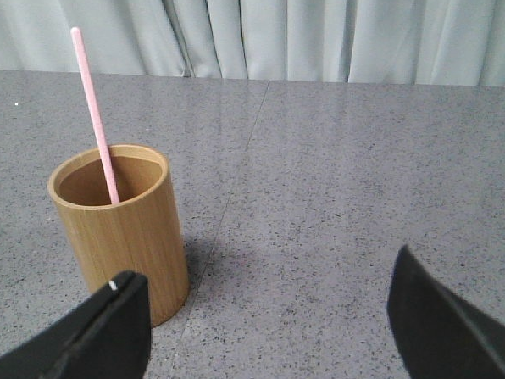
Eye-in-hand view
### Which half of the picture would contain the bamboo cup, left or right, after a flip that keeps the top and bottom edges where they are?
right

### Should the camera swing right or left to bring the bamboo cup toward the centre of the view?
left

